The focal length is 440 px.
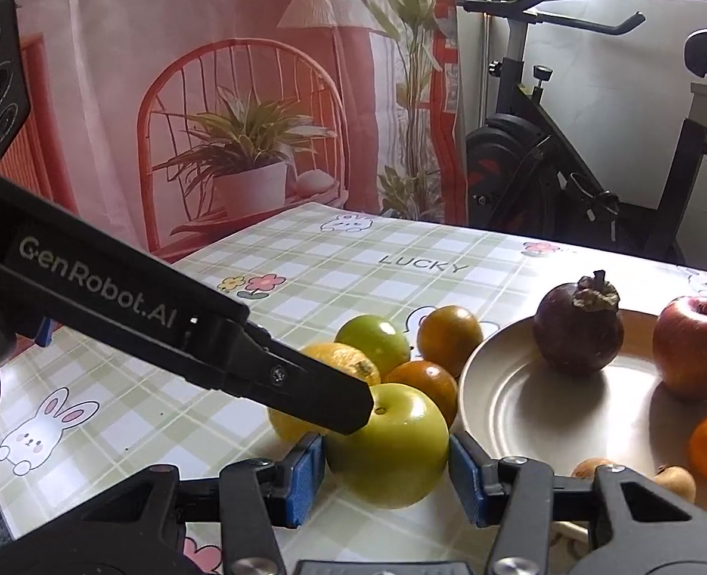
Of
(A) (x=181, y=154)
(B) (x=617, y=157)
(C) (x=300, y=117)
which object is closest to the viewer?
(A) (x=181, y=154)

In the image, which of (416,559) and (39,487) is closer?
(416,559)

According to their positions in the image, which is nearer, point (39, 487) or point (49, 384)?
point (39, 487)

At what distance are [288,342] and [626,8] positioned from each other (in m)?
1.33

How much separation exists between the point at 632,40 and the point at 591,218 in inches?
26.80

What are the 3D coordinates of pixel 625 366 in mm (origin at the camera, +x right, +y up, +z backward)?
(177, -48, -250)

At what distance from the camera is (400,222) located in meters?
0.58

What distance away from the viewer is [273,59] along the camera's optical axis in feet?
2.43

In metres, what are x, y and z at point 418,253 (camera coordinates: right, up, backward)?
(0.070, 0.037, -0.475)

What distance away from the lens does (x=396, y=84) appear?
3.177ft

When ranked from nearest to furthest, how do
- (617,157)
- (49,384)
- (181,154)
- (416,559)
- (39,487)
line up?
1. (416,559)
2. (39,487)
3. (49,384)
4. (181,154)
5. (617,157)

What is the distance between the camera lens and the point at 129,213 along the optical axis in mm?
674

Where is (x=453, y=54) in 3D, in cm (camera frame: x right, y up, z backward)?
(26.6, 66.0, -111.0)

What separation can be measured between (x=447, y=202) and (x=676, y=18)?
893mm

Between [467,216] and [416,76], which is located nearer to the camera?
[416,76]

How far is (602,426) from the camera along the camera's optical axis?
210 mm

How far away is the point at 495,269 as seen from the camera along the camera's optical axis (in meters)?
0.42

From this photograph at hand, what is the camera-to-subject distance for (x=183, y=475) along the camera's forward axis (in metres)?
0.23

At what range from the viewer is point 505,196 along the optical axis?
4.054ft

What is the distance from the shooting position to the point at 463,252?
46.7 cm

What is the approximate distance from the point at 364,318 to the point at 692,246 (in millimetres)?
1262

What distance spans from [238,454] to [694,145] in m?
0.99

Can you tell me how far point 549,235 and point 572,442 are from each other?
1086 millimetres
